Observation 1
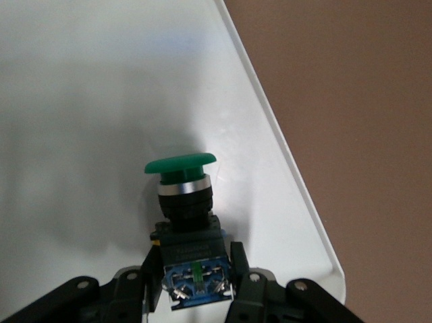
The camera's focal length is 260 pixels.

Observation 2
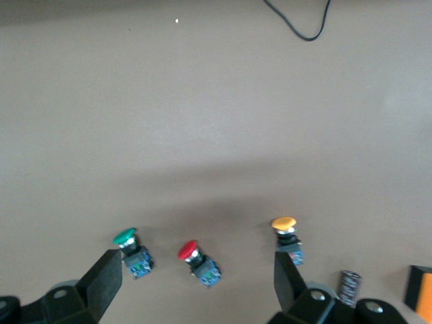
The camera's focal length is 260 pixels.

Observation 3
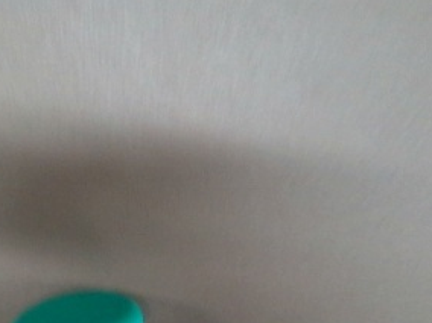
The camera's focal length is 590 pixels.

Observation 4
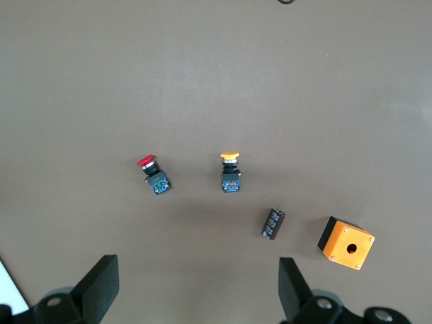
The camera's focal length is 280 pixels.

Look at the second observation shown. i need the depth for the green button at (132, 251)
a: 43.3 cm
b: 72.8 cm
a: 43.3 cm

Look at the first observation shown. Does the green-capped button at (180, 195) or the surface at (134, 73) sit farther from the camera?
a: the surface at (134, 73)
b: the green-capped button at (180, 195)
a: the surface at (134, 73)

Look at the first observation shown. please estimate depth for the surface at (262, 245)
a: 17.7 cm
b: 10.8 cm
a: 17.7 cm

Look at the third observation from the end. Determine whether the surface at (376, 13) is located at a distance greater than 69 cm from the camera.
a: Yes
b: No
b: No

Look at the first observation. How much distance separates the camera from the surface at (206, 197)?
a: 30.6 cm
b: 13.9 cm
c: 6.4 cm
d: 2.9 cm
b: 13.9 cm

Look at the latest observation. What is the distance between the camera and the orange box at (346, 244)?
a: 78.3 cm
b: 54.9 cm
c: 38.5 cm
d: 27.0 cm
b: 54.9 cm

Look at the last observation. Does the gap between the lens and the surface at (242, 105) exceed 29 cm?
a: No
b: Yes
b: Yes

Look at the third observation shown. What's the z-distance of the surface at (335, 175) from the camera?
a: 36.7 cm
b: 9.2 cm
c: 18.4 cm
c: 18.4 cm

